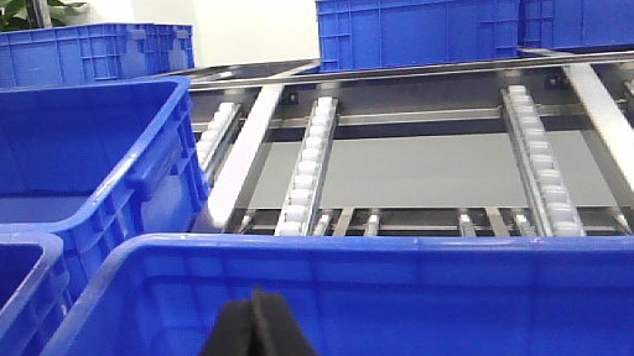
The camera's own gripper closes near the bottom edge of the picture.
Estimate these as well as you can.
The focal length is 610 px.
- Lateral offset direction of the blue crate at <494, 349> relative to the TCP: left or right?
- right
- Looking through the wrist camera, do I go up or down to face the blue crate at <494, 349> head-on?
- down
- Depth of the blue crate at <494, 349> from the viewer? (in meters)
- roughly 0.424 metres
